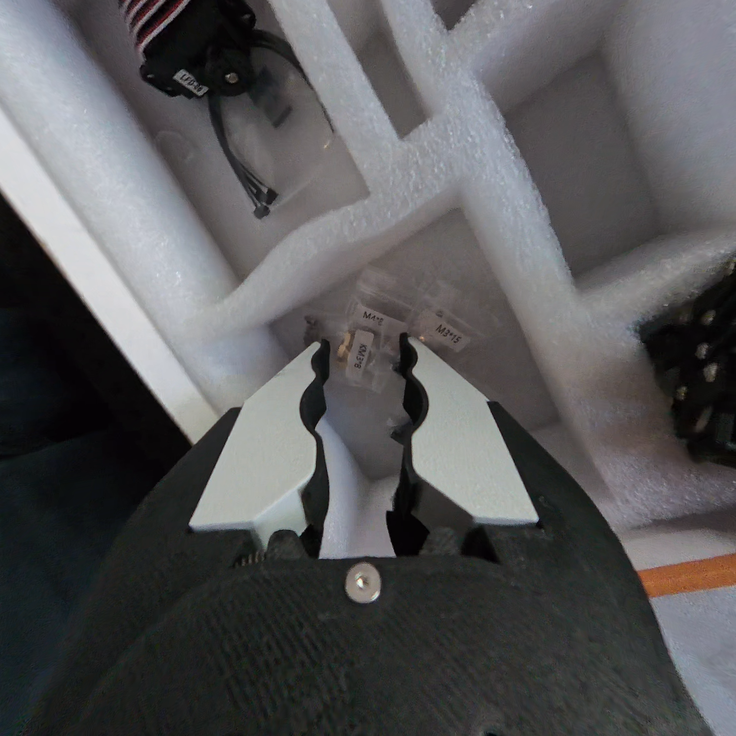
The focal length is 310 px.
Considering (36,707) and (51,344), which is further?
(51,344)

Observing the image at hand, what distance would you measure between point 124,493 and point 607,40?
378mm

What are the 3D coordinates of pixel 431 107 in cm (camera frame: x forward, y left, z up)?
(8.7, -1.8, 7.3)

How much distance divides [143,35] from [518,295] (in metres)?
0.182

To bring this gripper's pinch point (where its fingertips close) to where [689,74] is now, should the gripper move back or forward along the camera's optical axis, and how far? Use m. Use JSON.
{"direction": "back", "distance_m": 0.074}

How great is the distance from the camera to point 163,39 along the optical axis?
0.125m

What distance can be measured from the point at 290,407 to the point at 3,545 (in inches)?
9.76

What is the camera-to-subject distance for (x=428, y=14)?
79 mm

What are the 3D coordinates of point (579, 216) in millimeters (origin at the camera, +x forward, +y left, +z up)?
(132, -90, 65)

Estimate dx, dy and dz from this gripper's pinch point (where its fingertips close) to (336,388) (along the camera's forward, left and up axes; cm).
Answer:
(3.4, 1.8, -2.6)

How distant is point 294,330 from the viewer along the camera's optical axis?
181 millimetres

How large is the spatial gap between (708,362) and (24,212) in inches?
8.58

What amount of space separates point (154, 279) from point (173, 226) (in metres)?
0.035

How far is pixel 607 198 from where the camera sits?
127 mm

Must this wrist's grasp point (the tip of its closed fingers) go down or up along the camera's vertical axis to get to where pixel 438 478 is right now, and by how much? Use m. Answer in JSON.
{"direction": "down", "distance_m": 0.039}

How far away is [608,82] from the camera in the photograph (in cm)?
11.4

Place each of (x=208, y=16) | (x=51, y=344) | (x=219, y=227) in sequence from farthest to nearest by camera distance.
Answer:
(x=51, y=344), (x=219, y=227), (x=208, y=16)

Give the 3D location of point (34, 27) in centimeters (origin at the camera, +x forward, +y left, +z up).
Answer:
(12.1, 13.0, 13.3)

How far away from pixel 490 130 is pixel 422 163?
1.9 centimetres

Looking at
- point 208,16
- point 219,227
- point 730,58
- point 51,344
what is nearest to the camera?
point 730,58

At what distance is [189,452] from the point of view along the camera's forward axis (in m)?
0.079

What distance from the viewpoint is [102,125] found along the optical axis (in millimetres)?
129

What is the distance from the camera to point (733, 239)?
0.080 meters

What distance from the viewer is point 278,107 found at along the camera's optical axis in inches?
5.63

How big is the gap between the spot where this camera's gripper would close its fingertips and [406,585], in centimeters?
11.4

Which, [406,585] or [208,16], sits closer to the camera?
[406,585]

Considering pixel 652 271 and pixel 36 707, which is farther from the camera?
pixel 36 707
